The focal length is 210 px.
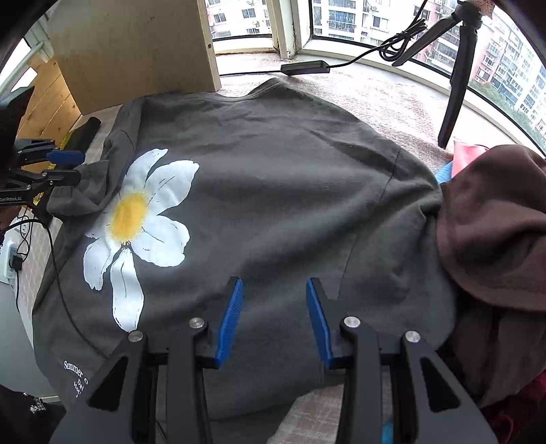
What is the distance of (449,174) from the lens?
0.150 meters

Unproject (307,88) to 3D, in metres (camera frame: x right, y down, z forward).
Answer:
(0.045, -0.174, 0.231)

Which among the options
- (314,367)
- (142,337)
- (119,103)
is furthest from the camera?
(119,103)

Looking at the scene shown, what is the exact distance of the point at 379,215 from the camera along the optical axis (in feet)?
0.499

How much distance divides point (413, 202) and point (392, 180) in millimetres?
28

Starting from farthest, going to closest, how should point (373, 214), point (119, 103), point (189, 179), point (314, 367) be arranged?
point (119, 103), point (189, 179), point (373, 214), point (314, 367)

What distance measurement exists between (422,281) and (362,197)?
8.6cm

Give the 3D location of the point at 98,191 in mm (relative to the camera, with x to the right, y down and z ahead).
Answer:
(-229, -42, 203)

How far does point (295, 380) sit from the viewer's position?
127 millimetres

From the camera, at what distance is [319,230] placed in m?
0.165

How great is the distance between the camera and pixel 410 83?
22.1 centimetres

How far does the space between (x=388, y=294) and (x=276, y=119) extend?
7.97 inches

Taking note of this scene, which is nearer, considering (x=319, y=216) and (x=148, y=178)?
(x=319, y=216)

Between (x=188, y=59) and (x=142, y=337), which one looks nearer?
(x=142, y=337)

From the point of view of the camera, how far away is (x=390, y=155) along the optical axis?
165mm

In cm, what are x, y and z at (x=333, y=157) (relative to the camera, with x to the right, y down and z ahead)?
(5.7, -6.1, 18.7)

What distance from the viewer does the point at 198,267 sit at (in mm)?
168

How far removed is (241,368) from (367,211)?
6.38 inches

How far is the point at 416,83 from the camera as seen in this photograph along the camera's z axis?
0.221 meters

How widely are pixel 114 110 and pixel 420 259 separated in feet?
1.841

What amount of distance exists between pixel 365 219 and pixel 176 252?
166 mm

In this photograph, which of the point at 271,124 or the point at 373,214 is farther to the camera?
the point at 271,124

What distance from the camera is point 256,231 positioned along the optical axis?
0.172 m
